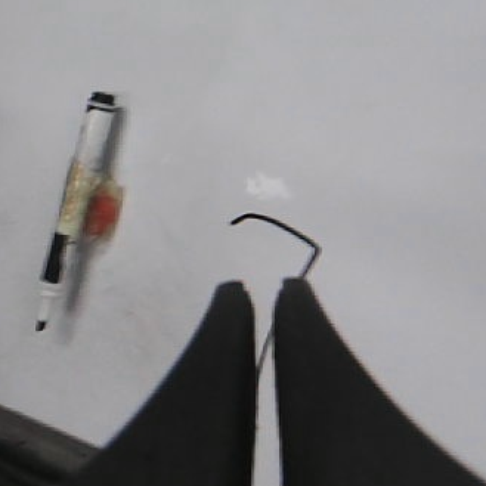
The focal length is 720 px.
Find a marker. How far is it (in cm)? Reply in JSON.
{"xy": [86, 175], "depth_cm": 40.3}
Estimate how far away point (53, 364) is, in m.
0.440
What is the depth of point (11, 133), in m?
0.462
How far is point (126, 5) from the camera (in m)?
0.420
